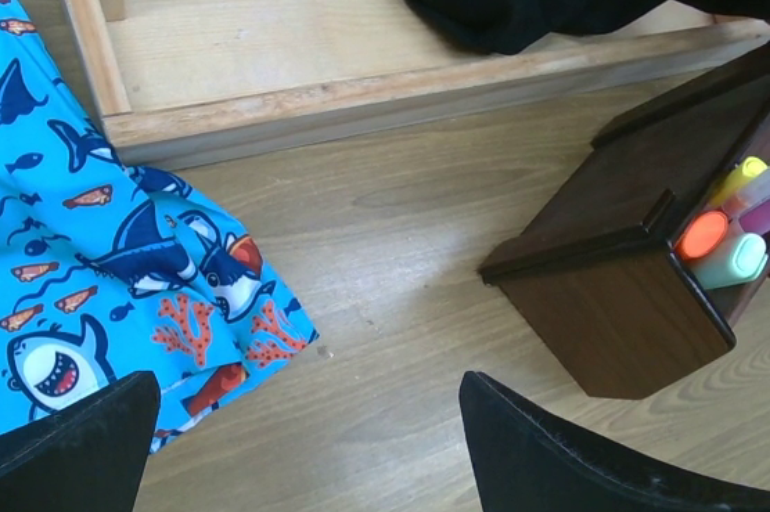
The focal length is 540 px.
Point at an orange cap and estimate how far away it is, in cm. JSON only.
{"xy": [706, 230], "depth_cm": 26.9}
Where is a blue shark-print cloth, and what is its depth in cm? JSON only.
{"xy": [51, 269], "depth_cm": 30.1}
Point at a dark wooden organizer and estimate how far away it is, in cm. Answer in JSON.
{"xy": [596, 276], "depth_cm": 31.6}
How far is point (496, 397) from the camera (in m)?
0.122
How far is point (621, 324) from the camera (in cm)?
33.2
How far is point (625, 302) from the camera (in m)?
0.316
